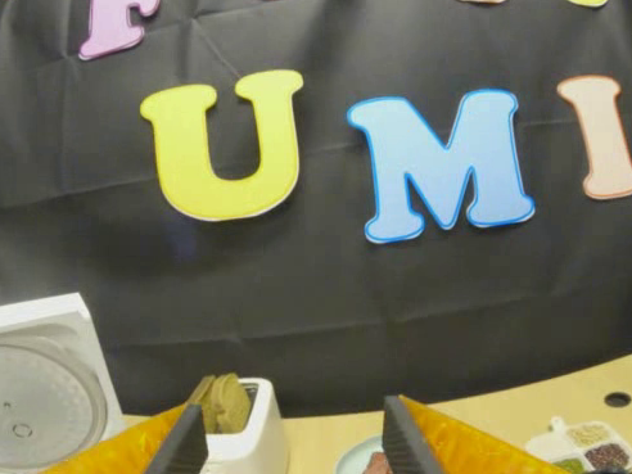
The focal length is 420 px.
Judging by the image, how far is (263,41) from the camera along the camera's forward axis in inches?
32.11

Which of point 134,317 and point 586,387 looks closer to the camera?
point 586,387

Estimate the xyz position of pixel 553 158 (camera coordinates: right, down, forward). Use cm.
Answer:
(50.4, -18.4, 74.9)

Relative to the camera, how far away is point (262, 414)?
546 millimetres

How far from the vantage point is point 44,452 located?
345 millimetres

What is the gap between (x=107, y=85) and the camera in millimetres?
830

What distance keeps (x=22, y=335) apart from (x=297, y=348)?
23.94 inches

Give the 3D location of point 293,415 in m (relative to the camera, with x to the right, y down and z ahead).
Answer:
(-0.046, 0.468, 0.862)

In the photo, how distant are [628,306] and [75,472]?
1062mm

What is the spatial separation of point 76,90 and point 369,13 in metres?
0.733

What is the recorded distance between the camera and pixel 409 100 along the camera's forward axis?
2.598 feet

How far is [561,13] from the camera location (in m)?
0.698

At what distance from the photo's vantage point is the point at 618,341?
76.7 cm

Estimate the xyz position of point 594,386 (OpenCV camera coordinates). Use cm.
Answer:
(59.1, 35.3, 66.2)

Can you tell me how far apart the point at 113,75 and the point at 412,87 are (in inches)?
27.42

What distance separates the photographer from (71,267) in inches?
33.15

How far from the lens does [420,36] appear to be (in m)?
0.772

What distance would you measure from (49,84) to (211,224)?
627 millimetres

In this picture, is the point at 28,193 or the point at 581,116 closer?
the point at 581,116

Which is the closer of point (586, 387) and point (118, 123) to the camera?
point (586, 387)

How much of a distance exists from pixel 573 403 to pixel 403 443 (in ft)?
2.502
